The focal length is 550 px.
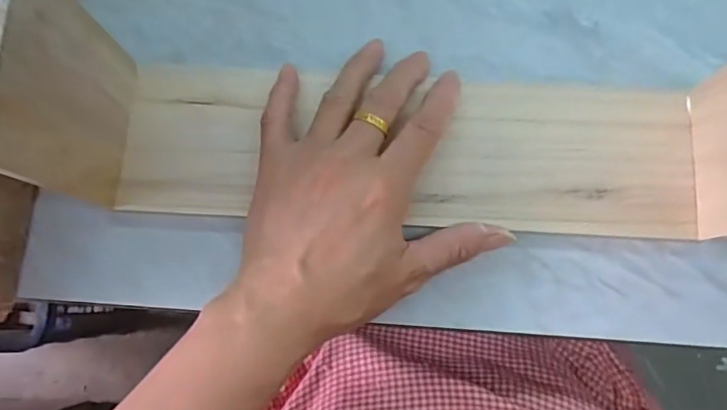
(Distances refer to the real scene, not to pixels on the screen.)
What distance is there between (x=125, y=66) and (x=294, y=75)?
0.093m

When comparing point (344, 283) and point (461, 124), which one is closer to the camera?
point (344, 283)

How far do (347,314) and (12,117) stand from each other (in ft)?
0.537

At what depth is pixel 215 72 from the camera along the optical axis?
33.4 cm

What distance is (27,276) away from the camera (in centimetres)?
32.0

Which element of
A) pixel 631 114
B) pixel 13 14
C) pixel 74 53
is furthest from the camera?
pixel 631 114

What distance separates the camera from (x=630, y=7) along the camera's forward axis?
0.331m

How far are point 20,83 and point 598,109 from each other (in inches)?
11.07

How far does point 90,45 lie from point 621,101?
0.929ft

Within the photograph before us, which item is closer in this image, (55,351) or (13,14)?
(13,14)

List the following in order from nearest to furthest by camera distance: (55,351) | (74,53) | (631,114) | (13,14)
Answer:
(13,14)
(74,53)
(631,114)
(55,351)

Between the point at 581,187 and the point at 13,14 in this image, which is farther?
the point at 581,187

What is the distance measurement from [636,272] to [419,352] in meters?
0.142

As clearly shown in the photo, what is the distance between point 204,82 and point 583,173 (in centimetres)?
22.7

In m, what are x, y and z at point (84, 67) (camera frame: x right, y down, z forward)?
(-0.134, -0.066, 0.272)

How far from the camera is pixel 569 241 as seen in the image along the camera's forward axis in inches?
12.09

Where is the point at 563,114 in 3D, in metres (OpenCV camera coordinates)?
(0.114, -0.051, 0.304)

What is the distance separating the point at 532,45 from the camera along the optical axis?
0.328 meters

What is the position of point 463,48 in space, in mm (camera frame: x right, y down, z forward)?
(61, -95, 330)

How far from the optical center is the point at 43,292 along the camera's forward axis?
319mm

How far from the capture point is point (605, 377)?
0.366 meters

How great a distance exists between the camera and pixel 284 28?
1.117ft

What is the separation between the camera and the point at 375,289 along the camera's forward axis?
273 millimetres
